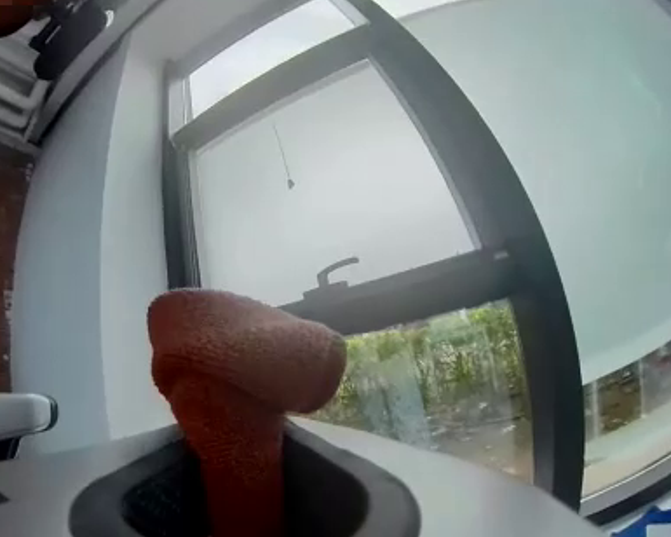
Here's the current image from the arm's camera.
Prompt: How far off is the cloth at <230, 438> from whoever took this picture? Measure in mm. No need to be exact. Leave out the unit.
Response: 67

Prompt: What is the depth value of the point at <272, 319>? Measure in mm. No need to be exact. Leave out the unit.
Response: 86

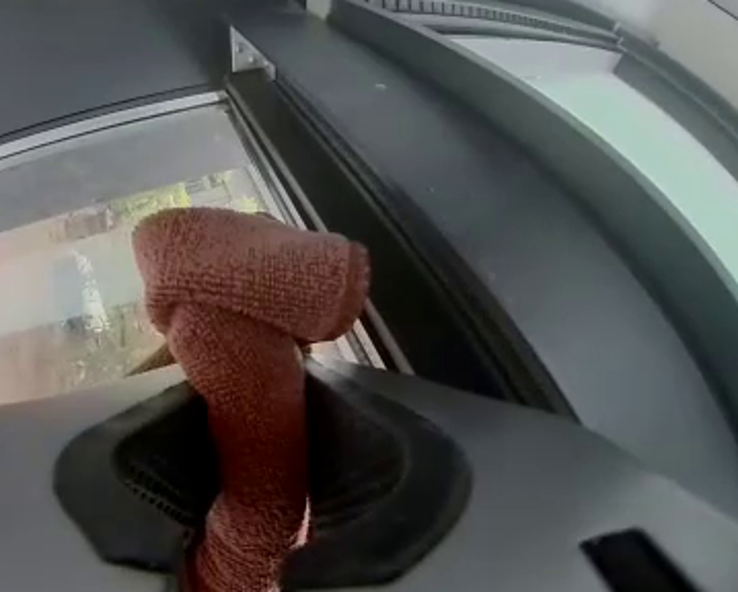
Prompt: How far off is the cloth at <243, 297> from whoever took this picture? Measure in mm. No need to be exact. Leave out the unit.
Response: 76

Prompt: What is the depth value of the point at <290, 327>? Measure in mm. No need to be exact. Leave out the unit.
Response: 83

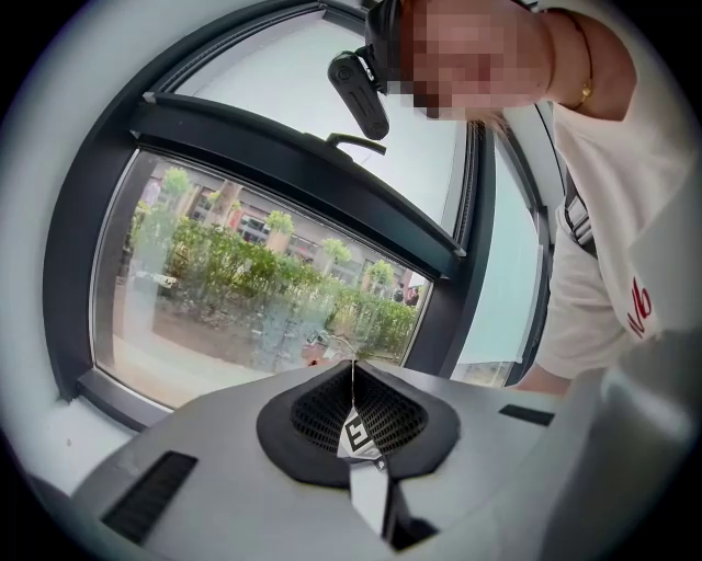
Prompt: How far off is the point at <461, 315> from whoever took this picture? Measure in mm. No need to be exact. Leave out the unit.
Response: 397

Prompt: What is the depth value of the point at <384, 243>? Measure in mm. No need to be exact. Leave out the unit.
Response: 396

